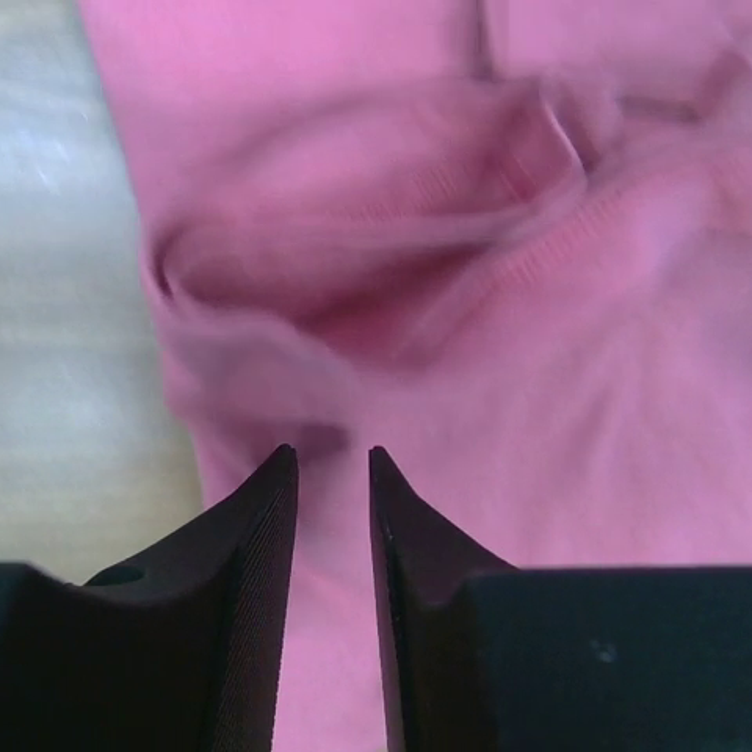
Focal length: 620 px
TCP to the pink cloth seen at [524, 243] along tool axis (mm) = 39
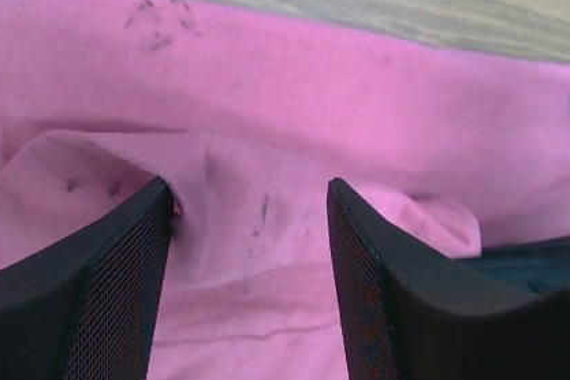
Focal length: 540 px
TCP to the pink cloth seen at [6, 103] along tool axis (mm) = 42
